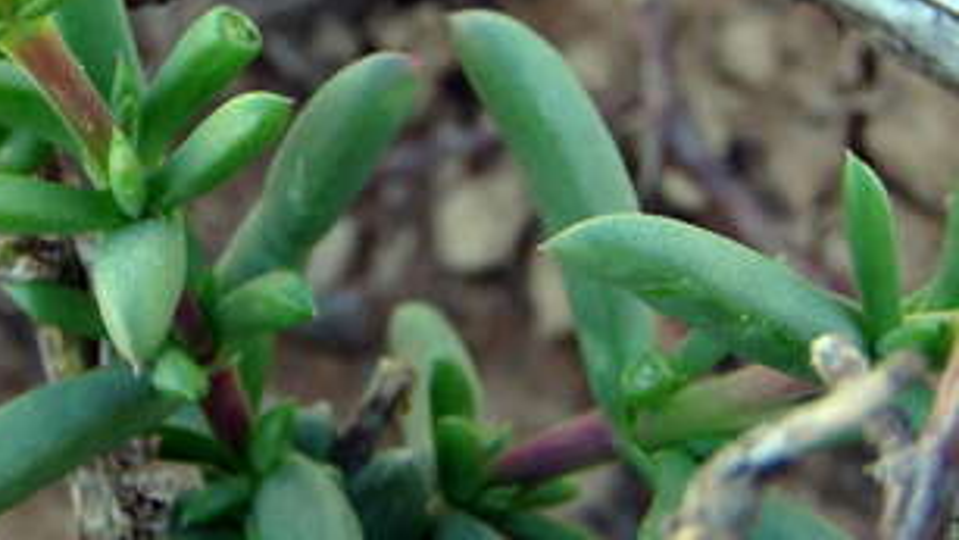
(1) In terms of depth, which comes first from the camera: the plant stem at [654, 426] or the spot at pixel [566, 10]?
a. the spot at pixel [566, 10]
b. the plant stem at [654, 426]
Solution: b. the plant stem at [654, 426]
(2) Give the depth of the green stem at [26, 35] relative to the camera.
a. 96 mm
b. 177 mm
c. 52 mm
Solution: b. 177 mm
(3) I'd like the distance from the camera to the green foliage at [560, 173].
a. 139 mm
b. 196 mm
Solution: b. 196 mm
(4) Depth to the spot at pixel [698, 35], please.
a. 296 mm
b. 140 mm
Solution: a. 296 mm
